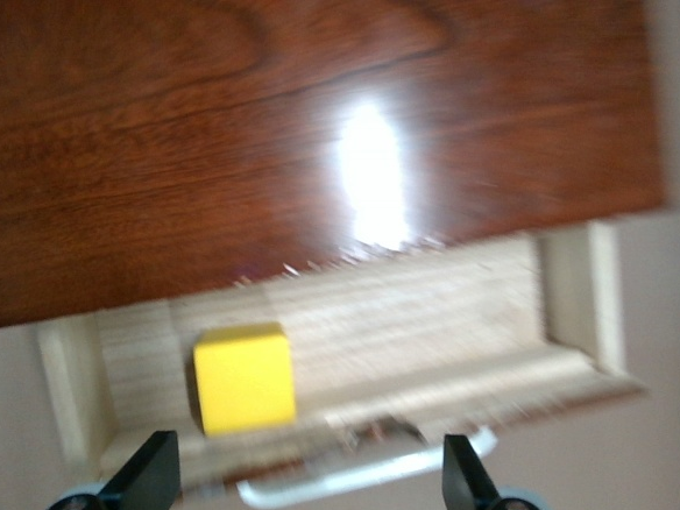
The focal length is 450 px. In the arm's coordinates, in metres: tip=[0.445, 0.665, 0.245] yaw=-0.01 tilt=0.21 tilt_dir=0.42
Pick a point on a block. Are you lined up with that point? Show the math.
Block: pixel (243, 379)
Spot straight below the gripper: (294, 383)
Offset right in the picture ~ -0.027 m
Offset up in the picture ~ 0.005 m
Picture right, in the arm's axes = (cos(yaw), sin(yaw)) = (cos(-0.01), sin(-0.01)) = (1.000, -0.010)
Picture up, in the arm's axes = (-sin(yaw), cos(yaw)) = (0.010, 1.000)
Move = offset right * picture right + offset up * picture up = -0.027 * (1.000, -0.010) + 0.005 * (0.010, 1.000) = (-0.027, 0.005) m
Target = tip + move = (0.445, 0.665) + (-0.027, 0.005) = (0.418, 0.670) m
Distance to move = sqrt((-0.027)**2 + 0.005**2) = 0.027 m
Lined up (within 0.02 m)? 0.027 >= 0.02, so no
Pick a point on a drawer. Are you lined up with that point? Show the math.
Drawer: pixel (436, 316)
Spot straight below the gripper: (294, 383)
Offset right in the picture ~ 0.101 m
Offset up in the picture ~ 0.030 m
Picture right, in the arm's axes = (cos(yaw), sin(yaw)) = (cos(-0.01), sin(-0.01)) = (1.000, -0.010)
Picture up, in the arm's axes = (-sin(yaw), cos(yaw)) = (0.010, 1.000)
Move = offset right * picture right + offset up * picture up = 0.101 * (1.000, -0.010) + 0.030 * (0.010, 1.000) = (0.101, 0.029) m
Target = tip + move = (0.445, 0.665) + (0.101, 0.029) = (0.546, 0.694) m
Distance to move = sqrt(0.101**2 + 0.029**2) = 0.105 m
Lined up (within 0.02 m)? 0.105 >= 0.02, so no
